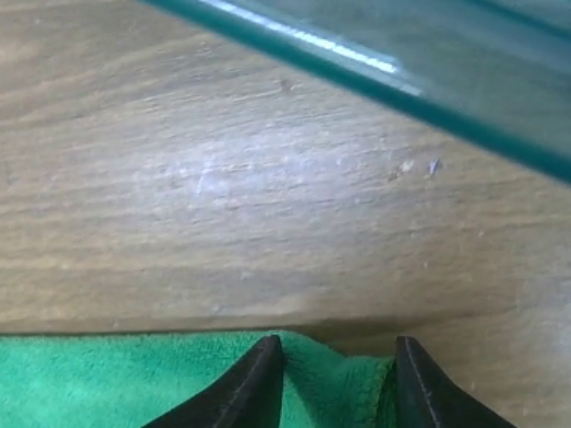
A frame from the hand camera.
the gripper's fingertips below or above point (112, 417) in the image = Above.
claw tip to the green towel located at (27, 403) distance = 0.11 m.
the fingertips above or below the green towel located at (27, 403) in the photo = Above.
